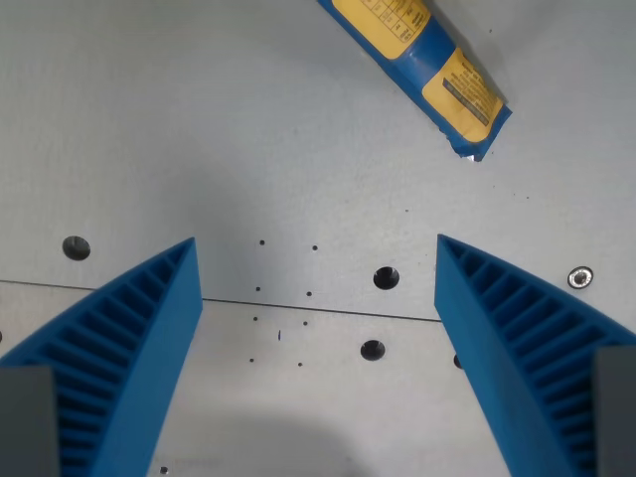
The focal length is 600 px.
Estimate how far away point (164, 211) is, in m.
0.395
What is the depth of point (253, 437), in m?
0.476
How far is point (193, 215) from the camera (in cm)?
39.7
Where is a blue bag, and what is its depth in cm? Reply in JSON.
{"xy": [425, 62], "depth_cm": 32.8}
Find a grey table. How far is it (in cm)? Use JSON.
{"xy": [199, 129], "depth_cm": 37.2}
